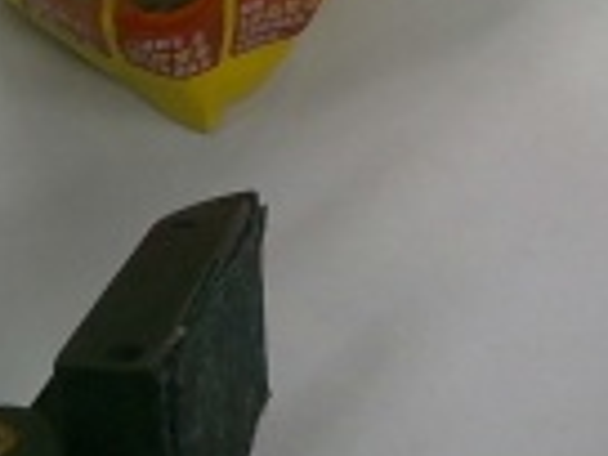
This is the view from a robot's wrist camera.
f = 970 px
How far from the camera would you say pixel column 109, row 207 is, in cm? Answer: 15.8 centimeters
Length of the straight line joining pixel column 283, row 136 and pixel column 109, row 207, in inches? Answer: 1.3 inches
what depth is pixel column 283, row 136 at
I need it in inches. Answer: 6.7 inches
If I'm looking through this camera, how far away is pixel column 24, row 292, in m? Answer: 0.150 meters
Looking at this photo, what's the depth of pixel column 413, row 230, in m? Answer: 0.168 meters
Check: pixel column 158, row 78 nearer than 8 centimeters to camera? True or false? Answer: False
